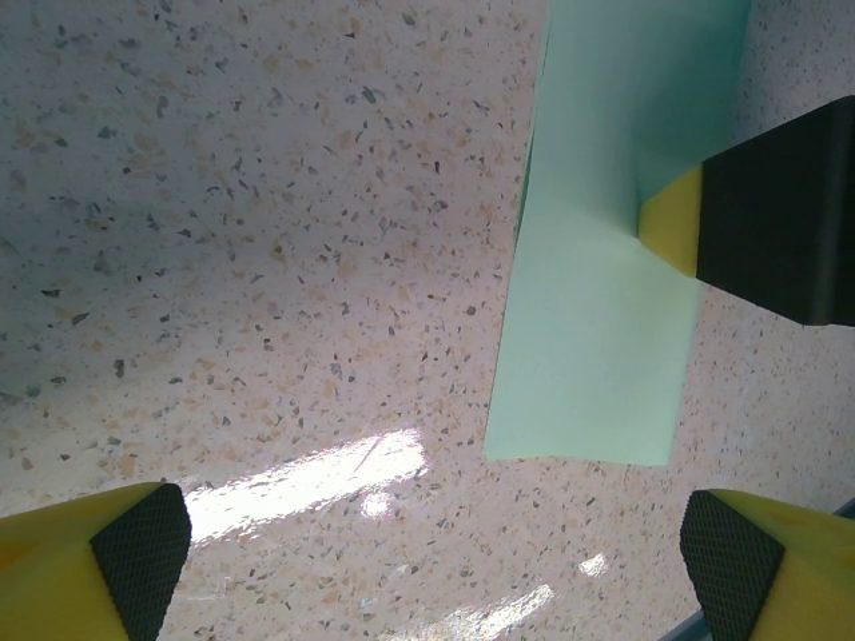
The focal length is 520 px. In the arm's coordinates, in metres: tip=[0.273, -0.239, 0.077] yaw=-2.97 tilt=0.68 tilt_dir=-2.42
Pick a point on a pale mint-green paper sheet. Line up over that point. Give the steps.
Pale mint-green paper sheet: at (636, 87)
Going straight down, the gripper lands at: (301, 413)
Offset right in the image ~ 0.141 m
Offset up in the image ~ 0.112 m
Image right, in the arm's axes = (cos(yaw), sin(yaw)) = (cos(-2.97), sin(-2.97)) = (-0.985, -0.171)
Image up, in the arm's axes = (-sin(yaw), cos(yaw)) = (0.171, -0.985)
Move = offset right * image right + offset up * image up = 0.141 * (-0.985, -0.171) + 0.112 * (0.171, -0.985) = (-0.120, -0.134) m
Target = tip + move = (0.273, -0.239) + (-0.120, -0.134) = (0.153, -0.373) m
Distance to move = sqrt((-0.120)**2 + (-0.134)**2) = 0.180 m
Lined up to begin with (within 0.02 m)? 0.180 >= 0.02, so no
